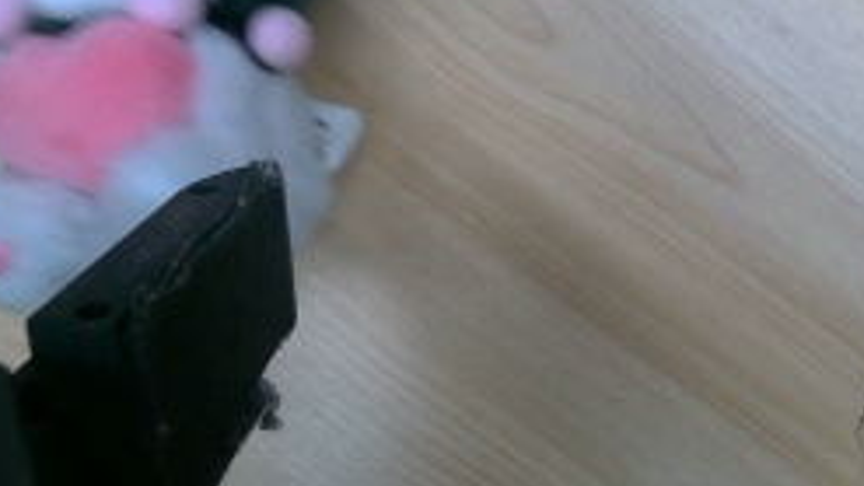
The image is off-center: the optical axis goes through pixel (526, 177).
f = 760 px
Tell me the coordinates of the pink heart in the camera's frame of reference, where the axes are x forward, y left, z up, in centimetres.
[10.7, 6.4, 1.2]
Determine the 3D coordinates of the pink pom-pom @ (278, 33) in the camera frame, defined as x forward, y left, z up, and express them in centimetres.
[12.4, 4.1, 2.4]
